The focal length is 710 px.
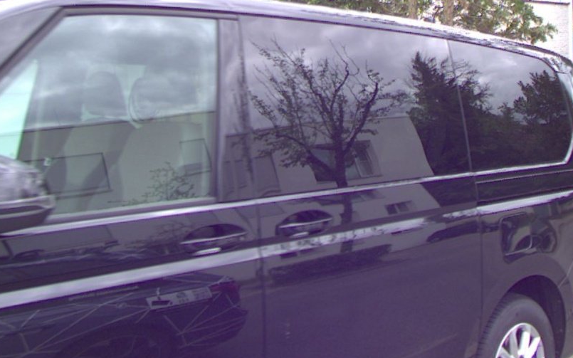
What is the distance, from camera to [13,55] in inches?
72.6

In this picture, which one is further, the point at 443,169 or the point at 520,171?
the point at 520,171

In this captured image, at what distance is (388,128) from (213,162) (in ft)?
3.57

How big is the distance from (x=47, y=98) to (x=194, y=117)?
154 cm

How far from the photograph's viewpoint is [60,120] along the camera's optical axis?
343cm

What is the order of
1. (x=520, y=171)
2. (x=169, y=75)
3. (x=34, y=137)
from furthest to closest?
(x=34, y=137), (x=520, y=171), (x=169, y=75)

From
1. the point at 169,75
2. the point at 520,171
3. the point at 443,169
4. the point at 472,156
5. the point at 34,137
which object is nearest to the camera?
the point at 169,75

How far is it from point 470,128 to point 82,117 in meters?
1.80

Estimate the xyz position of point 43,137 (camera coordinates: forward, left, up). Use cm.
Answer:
(355, 122, 20)

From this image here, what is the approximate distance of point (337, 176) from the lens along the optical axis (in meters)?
3.27

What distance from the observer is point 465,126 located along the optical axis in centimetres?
313

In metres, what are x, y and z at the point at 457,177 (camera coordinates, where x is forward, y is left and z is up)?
(2.91, -0.70, 0.01)

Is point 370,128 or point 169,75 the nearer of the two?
point 169,75

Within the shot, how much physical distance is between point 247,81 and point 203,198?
137 centimetres

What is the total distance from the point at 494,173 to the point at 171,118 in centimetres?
163

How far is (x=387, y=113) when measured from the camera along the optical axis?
3.03 metres

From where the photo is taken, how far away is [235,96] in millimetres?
2262

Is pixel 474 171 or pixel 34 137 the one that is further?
pixel 34 137

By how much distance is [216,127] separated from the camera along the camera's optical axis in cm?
225

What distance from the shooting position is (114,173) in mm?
2175

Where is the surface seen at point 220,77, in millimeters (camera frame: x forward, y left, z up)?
(2305, 217, 321)

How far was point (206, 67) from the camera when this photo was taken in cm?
236

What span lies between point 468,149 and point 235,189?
1132 millimetres
